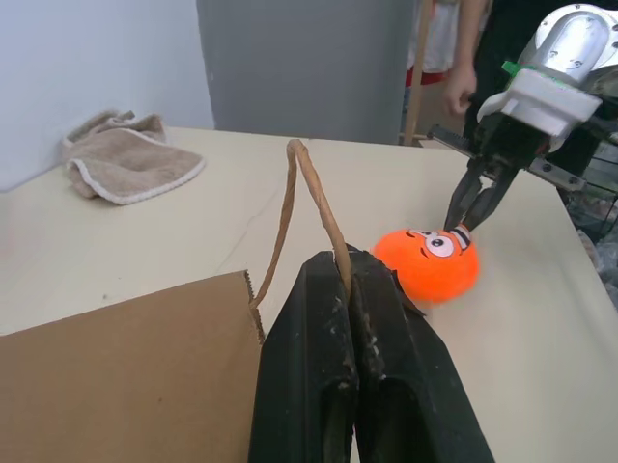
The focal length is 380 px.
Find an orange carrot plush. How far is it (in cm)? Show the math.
Location: (435, 262)
Opposite edges: (423, 232), (429, 301)
Span in the image = √((429 - 423)² + (301 - 232)²) = 69 px
Actual span ≈ 5.5 cm
Distance = focal length · actual span / span in the image = 380 · 5.5 / 69 = 30.3 cm
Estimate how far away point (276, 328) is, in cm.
6.7
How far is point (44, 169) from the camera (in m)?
0.608
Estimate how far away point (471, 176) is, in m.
0.296
